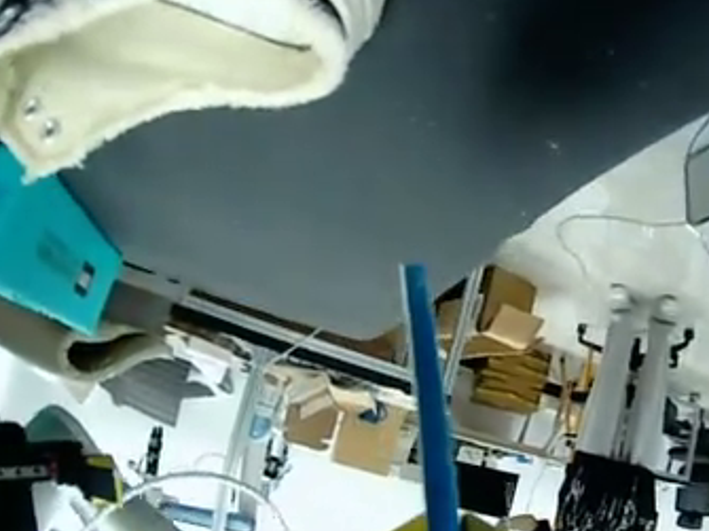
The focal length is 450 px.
the spot at (191, 235) camera distance - 20.5 inches
the spot at (390, 479) depth - 118.1 inches
the spot at (686, 3) distance from lens - 4.1 inches
camera-to-spot at (576, 49) distance - 5.9 inches
the spot at (473, 451)-the spot at (138, 149) closer to camera - The spot at (138, 149)
the spot at (631, 24) distance from lens - 5.0 inches
range the spot at (390, 479) to the spot at (576, 49) - 129.9 inches
